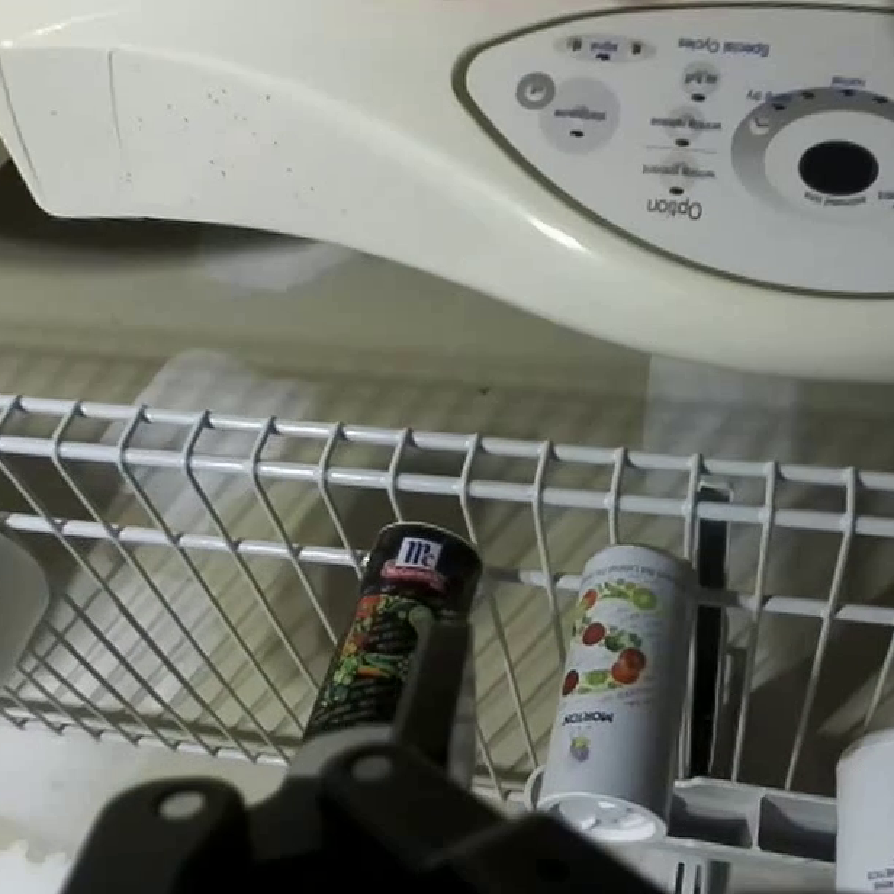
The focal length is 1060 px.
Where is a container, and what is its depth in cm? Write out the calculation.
Position in the image: (614, 682)
Edge pixels: (565, 665), (686, 689)
Apparent size = sqrt((686 - 565)**2 + (689 - 665)**2) = 123 px
True size ~ 3.9 cm
Distance = focal length * true size / apparent size = 1060 * 3.9 / 123 = 33.6 cm
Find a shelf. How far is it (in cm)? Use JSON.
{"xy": [499, 447], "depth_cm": 36.5}
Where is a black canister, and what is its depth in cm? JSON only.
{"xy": [376, 637], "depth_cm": 34.4}
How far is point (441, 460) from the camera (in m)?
0.375
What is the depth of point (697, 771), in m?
0.515
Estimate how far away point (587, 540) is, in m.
0.369
